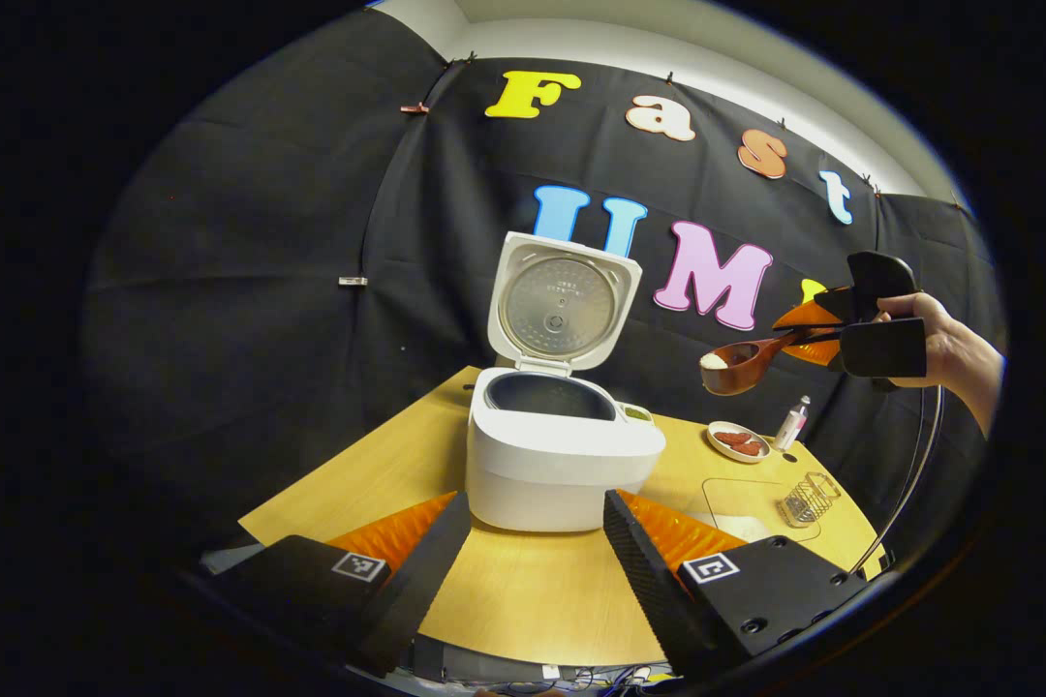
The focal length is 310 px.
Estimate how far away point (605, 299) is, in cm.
51.2
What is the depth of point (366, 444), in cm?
42.9
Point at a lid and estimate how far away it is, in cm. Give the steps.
Pixel: (564, 284)
Edge pixels: (492, 293), (624, 323)
Size in the image = √((624 − 492)² + (323 − 293)²) = 135 px
Physical size ≈ 23.6 cm
Distance from the camera = focal length × physical size ÷ size in the image = 310 × 23.6 ÷ 135 = 54.2 cm
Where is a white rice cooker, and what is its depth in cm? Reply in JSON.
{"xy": [564, 443], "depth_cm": 29.7}
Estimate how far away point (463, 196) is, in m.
0.774
